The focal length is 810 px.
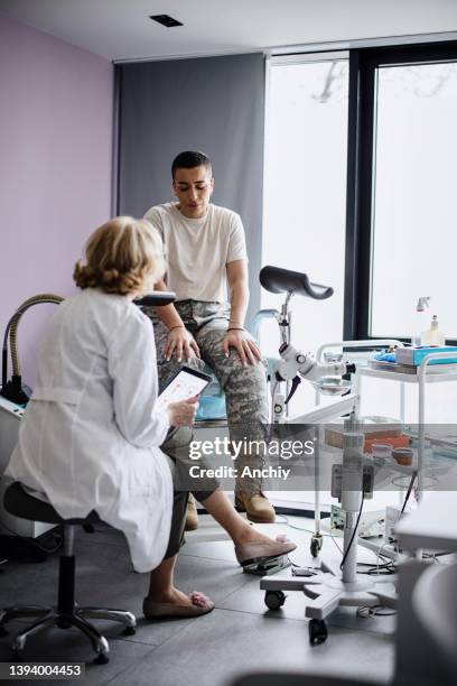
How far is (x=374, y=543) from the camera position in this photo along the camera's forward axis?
3.12 m

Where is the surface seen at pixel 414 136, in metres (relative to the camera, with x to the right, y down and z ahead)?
(0.87, -0.96, 3.75)

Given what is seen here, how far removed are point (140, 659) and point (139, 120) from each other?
2798 mm

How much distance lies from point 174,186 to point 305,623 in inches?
68.0

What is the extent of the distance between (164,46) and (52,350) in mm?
2354

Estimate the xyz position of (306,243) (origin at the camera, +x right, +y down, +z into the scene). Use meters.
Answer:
(0.38, -0.49, 3.98)

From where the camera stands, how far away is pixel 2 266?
3527 mm

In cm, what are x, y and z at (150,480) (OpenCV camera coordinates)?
(-20, 35, 204)

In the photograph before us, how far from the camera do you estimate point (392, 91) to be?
12.5 feet

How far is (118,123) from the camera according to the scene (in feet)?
13.8

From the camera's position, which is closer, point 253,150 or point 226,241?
point 226,241

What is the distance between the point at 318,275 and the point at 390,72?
1.01 metres

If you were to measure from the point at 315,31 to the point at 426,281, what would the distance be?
1.23m

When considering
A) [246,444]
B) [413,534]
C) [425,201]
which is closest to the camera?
[413,534]

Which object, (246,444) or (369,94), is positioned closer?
(246,444)

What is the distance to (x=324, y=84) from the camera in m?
3.91

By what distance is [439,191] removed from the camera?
3.73 metres

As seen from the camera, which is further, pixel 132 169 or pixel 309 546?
pixel 132 169

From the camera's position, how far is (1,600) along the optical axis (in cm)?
266

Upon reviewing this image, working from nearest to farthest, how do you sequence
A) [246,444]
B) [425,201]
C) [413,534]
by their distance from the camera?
1. [413,534]
2. [246,444]
3. [425,201]

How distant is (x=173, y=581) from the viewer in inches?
109

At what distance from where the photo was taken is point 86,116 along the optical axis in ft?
13.1

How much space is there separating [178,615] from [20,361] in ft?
5.33
